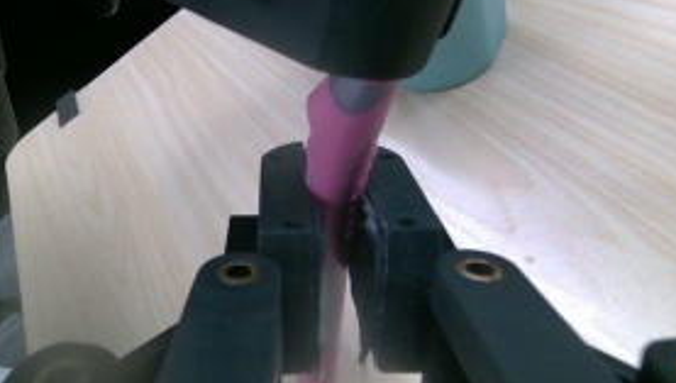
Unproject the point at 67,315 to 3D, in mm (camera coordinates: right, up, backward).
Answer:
(-162, -75, -305)

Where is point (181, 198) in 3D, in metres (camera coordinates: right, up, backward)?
(-0.097, -0.005, -0.322)

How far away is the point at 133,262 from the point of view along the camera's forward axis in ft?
1.012

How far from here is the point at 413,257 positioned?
80mm

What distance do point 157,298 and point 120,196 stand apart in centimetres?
9.8

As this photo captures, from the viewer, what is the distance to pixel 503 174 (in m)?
0.243

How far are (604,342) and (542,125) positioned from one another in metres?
0.099

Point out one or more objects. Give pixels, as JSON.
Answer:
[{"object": "pink handle", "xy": [347, 140]}, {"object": "cup", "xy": [464, 20]}]

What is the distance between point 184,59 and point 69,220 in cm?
15.4

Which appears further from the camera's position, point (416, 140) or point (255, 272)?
point (416, 140)

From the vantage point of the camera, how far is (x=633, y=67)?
24.8 centimetres

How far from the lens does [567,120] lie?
24.6 centimetres

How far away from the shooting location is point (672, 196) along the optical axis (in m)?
0.212

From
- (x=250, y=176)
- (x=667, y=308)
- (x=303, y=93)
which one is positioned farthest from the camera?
(x=303, y=93)

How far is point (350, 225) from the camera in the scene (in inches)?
3.67

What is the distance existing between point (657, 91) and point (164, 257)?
0.257 metres

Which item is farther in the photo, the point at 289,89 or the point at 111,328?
the point at 289,89

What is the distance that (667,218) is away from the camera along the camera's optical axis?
208mm
